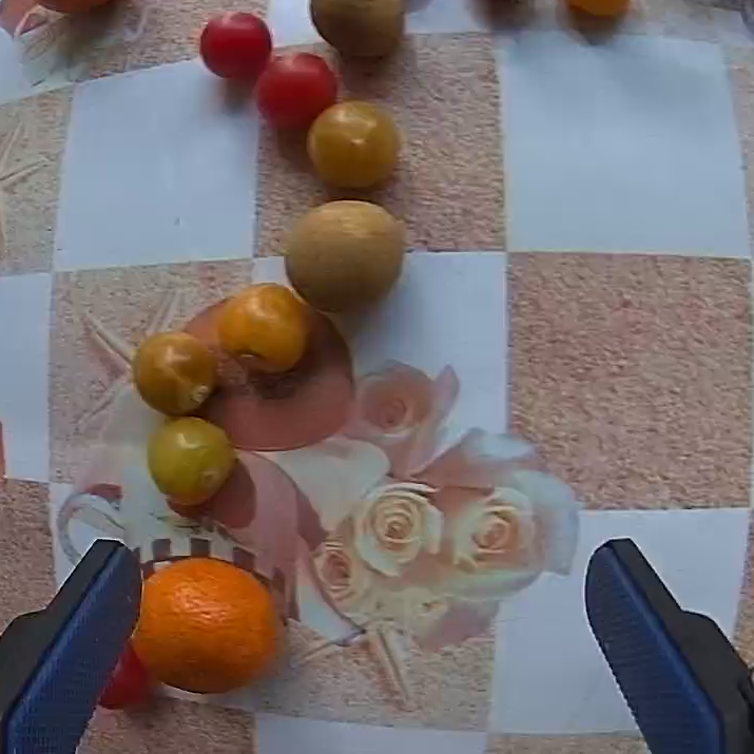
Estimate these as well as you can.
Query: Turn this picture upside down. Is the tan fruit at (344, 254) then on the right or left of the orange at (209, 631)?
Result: Left.
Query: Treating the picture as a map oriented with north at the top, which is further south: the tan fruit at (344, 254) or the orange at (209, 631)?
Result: The orange.
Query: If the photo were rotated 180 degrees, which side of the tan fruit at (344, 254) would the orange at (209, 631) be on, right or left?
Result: Right.
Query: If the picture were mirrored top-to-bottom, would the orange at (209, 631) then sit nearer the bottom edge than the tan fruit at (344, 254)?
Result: No.
